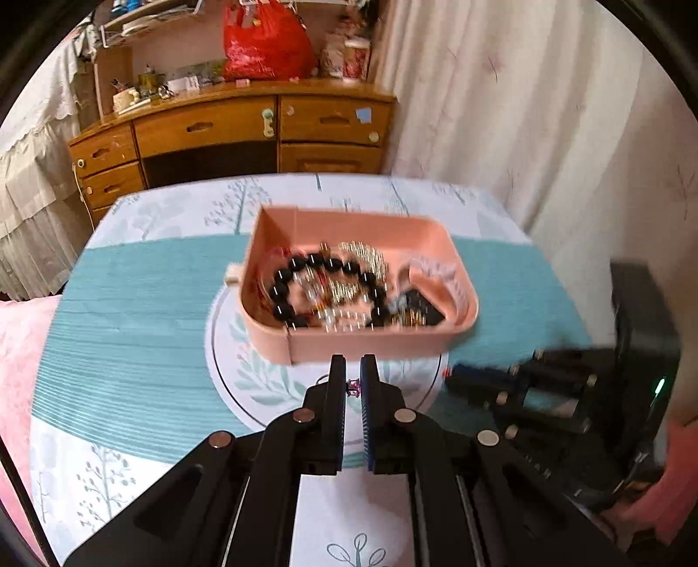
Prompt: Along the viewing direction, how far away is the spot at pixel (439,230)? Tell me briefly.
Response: 24.7 cm or so.

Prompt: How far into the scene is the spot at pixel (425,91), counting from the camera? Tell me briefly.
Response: Estimated at 50.2 cm.

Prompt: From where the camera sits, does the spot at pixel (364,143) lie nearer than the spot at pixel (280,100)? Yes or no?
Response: No

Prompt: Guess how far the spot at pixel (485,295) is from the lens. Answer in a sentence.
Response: It's about 26.0 cm away.

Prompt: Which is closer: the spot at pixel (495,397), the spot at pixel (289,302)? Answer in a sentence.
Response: The spot at pixel (495,397) is closer to the camera.

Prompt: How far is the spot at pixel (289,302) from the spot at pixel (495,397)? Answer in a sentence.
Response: The distance is about 15.9 cm.

